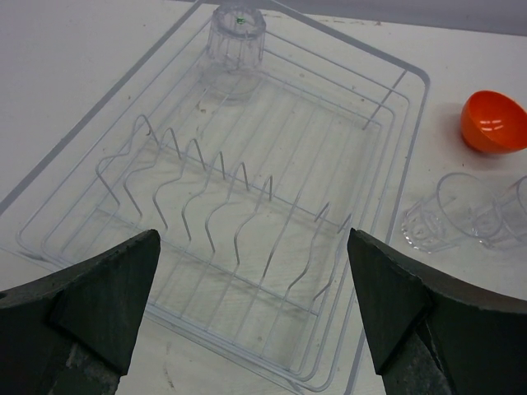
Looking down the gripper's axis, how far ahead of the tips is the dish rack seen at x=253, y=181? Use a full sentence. The forward offset of the dish rack seen at x=253, y=181 from the gripper's fingertips along the approach axis is 221 millimetres.
